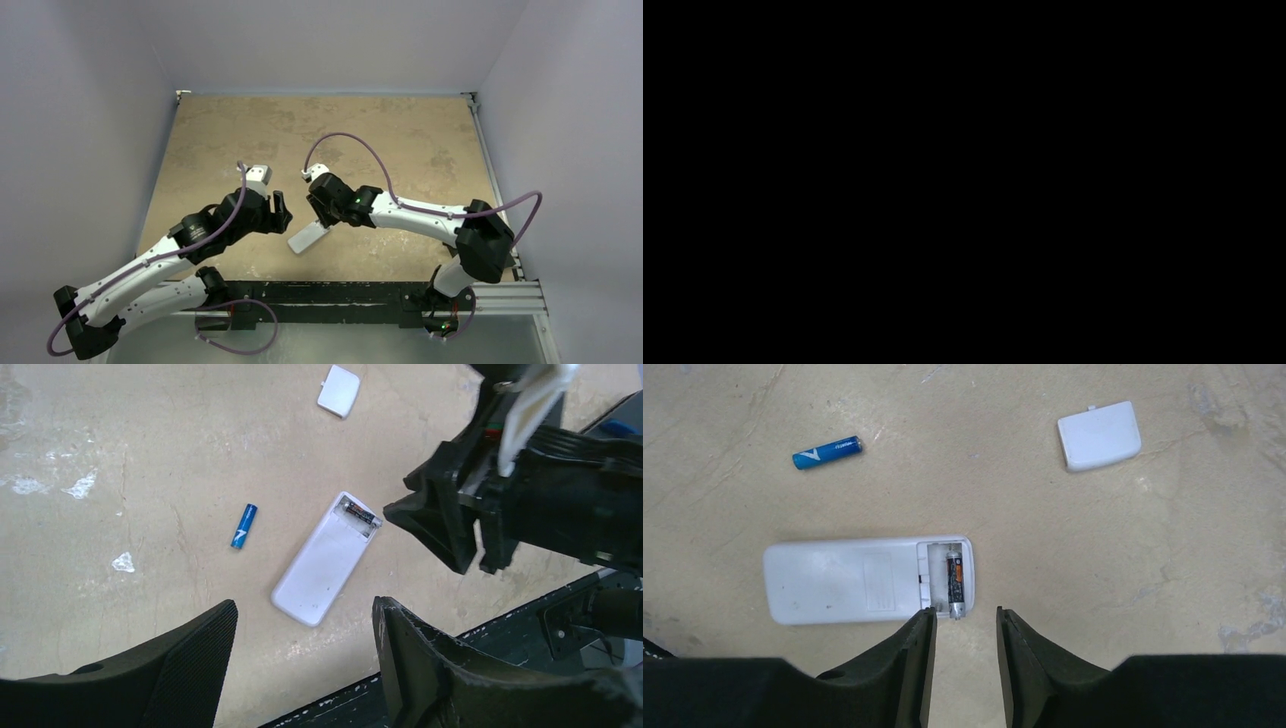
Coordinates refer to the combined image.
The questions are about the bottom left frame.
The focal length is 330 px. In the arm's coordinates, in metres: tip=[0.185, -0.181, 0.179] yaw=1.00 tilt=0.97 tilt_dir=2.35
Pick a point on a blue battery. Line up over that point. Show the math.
Blue battery: pixel (244, 526)
Where the gripper would land: (262, 589)
Gap right in the image ≈ -0.019 m
Gap up in the image ≈ 0.059 m
Image right, in the arm's axes = (cos(yaw), sin(yaw)) = (cos(1.00), sin(1.00)) = (0.540, 0.841)
Image up, in the arm's axes = (-sin(yaw), cos(yaw)) = (-0.841, 0.540)
Move = gap right · image right + gap up · image up = -0.019 · (0.540, 0.841) + 0.059 · (-0.841, 0.540) = (-0.060, 0.016) m
New position = tip + move = (0.185, -0.181) + (-0.060, 0.016) = (0.125, -0.165) m
Distance to move = √((-0.060)² + 0.016²) = 0.062 m
Lined up to begin with (within 0.02 m)? 0.062 ≥ 0.02, so no
